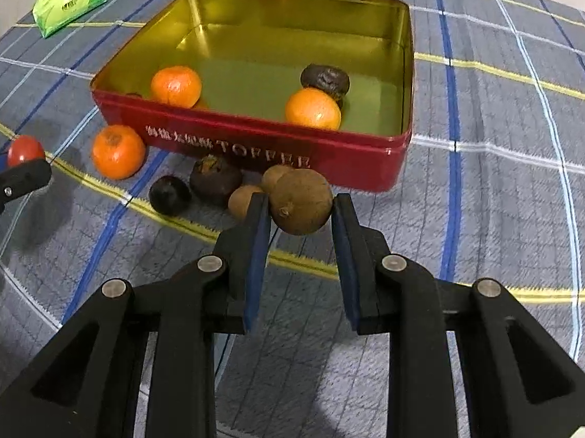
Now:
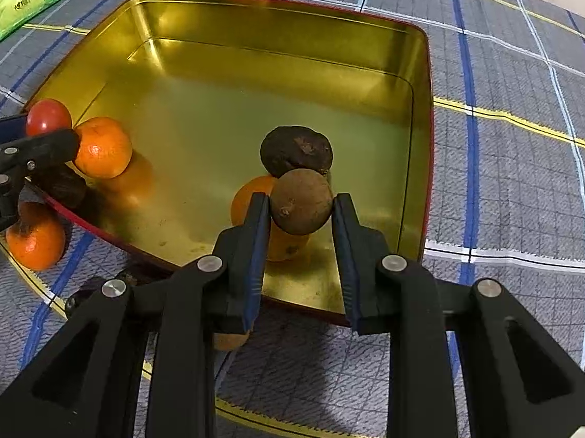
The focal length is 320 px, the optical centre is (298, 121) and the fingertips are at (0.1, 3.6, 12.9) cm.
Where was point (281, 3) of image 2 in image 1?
out of view
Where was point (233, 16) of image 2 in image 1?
[265, 4]
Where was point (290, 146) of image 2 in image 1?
[318, 77]
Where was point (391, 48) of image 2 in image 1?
[386, 21]
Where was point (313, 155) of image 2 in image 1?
[334, 84]
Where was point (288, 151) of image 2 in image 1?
[317, 75]
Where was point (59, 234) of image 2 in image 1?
[143, 146]
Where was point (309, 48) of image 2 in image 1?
[323, 24]
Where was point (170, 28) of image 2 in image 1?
[216, 15]
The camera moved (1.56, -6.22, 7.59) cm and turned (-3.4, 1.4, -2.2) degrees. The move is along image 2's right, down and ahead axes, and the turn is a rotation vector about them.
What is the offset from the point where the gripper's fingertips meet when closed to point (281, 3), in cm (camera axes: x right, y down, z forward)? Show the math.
Same point in image 1: out of view, so can't triangulate
Depth ≈ 21.2 cm
Right of the camera ≈ -1.2 cm
Down from the camera ≈ -8.2 cm
From the fingertips = (right, down, depth) - fingertips = (-1.2, -8.2, 21.2) - (0.1, 3.6, 12.9) = (-1.3, -11.8, 8.3) cm
Is that point where the fingertips would close? no
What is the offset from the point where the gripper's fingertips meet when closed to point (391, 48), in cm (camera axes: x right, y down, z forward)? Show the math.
Same point in image 1: (386, 21)
Lens distortion: too large to triangulate
Depth ≈ 21.1 cm
Right of the camera ≈ 6.4 cm
Down from the camera ≈ -5.0 cm
From the fingertips = (right, down, depth) - fingertips = (6.4, -5.0, 21.1) - (0.1, 3.6, 12.9) = (6.3, -8.6, 8.2) cm
Is that point where the fingertips would close? no
